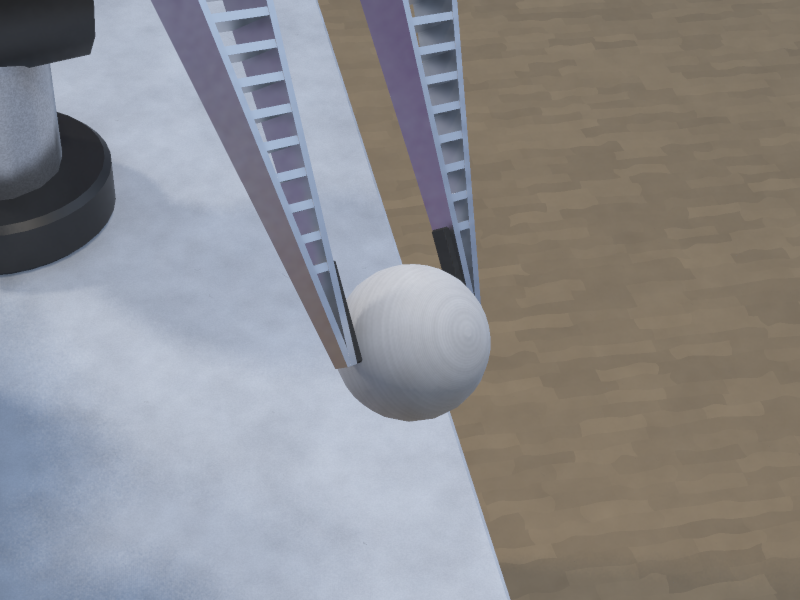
range to the ball at pixel (416,342): 42 cm
depth of the point at (47,113): 95 cm
nearer item, the point at (689,472) vs the point at (96,113): The point at (96,113)
the point at (484,287) camera distance: 239 cm
true distance the ball at pixel (416,342) to the point at (47,113): 59 cm
the point at (528,566) / the point at (532,489) distance: 13 cm
distance camera to the point at (532,489): 206 cm
distance camera to the point at (528,566): 195 cm
